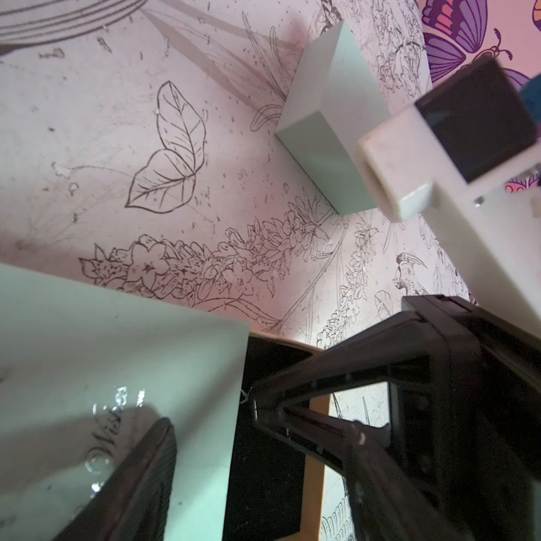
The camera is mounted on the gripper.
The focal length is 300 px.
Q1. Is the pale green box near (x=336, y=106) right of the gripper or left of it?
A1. Right.

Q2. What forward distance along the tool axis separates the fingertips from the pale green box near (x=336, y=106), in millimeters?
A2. 156 millimeters.

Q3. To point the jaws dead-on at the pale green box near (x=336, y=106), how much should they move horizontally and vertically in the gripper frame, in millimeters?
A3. 50 millimeters right, 86 millimeters up.

